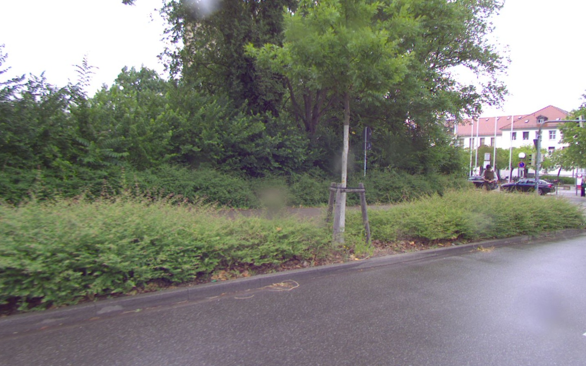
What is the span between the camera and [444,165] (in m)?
23.2

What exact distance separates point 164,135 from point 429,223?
24.6 ft

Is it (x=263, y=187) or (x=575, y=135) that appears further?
(x=575, y=135)

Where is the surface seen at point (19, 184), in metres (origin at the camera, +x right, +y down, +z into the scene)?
(-6.18, 0.02, 9.01)

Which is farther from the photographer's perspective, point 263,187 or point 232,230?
point 263,187

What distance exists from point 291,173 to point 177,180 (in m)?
4.84

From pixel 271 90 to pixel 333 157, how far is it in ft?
17.8

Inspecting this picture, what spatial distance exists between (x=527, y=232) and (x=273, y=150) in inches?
323

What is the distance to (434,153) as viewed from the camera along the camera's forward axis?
850 inches

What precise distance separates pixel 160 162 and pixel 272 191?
3674 millimetres

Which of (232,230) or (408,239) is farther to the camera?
(408,239)

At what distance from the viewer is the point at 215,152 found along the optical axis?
1287 cm

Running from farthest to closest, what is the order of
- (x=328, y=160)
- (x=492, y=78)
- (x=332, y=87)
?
1. (x=492, y=78)
2. (x=328, y=160)
3. (x=332, y=87)

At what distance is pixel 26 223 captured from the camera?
4.29 m

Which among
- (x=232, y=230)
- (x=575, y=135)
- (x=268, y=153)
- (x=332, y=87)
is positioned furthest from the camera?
(x=575, y=135)

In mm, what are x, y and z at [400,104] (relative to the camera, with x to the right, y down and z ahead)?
(5293, -3715, 20253)

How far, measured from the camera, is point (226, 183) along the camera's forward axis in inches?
492

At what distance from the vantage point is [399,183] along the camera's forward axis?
1747cm

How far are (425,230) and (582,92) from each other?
44.9m

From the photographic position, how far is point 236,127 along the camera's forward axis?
12728 mm

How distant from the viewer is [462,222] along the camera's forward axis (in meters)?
8.87

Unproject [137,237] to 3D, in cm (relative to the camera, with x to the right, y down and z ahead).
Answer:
(-184, 62, 478)

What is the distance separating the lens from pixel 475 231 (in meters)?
9.06
